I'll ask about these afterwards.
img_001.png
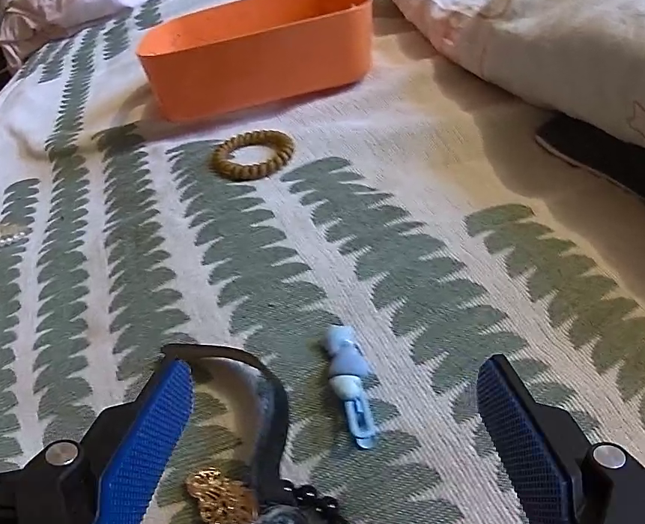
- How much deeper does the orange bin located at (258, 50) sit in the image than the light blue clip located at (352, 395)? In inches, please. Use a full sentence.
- The depth gap between the light blue clip located at (352, 395) and the farther orange bin located at (258, 50) is 5.6in.
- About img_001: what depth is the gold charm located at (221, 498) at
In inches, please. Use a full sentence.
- The gold charm located at (221, 498) has a depth from the camera of 6.3in.
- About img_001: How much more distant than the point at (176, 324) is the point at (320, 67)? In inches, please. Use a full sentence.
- Depth-wise, the point at (320, 67) exceeds the point at (176, 324) by 4.9in.
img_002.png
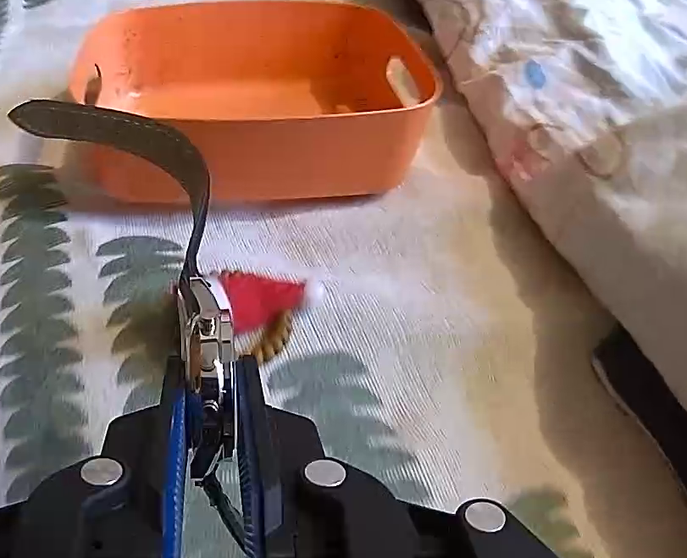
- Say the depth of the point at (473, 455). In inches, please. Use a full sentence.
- The estimated depth of the point at (473, 455) from the camera is 8.8in.
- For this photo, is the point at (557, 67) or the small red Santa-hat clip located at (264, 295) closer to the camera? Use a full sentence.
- Between the point at (557, 67) and the small red Santa-hat clip located at (264, 295), the one more in the foreground is the small red Santa-hat clip located at (264, 295).
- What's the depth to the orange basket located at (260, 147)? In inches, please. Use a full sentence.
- The orange basket located at (260, 147) appears at a camera distance of 9.6in.
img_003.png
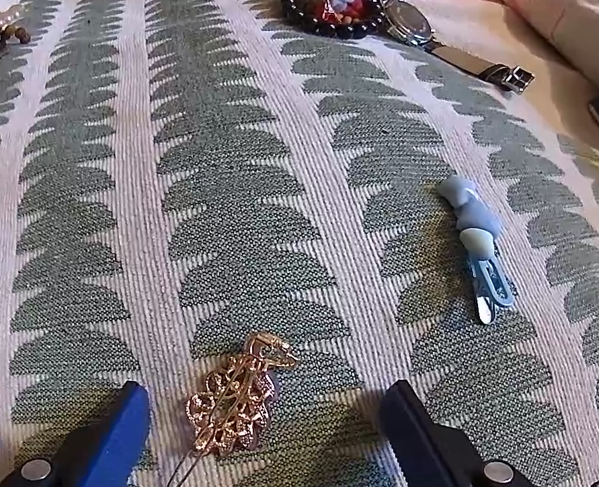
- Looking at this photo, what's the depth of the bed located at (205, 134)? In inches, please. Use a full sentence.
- The bed located at (205, 134) is at a depth of 5.9in.
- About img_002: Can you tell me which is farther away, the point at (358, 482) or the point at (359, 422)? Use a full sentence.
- From the camera's viewpoint, the farther of the point at (358, 482) and the point at (359, 422) is the point at (359, 422).
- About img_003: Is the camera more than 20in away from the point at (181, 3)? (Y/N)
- N.
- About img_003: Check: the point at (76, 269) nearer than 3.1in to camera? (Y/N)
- N.
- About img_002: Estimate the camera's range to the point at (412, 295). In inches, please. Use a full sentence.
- The estimated depth of the point at (412, 295) from the camera is 10.6in.
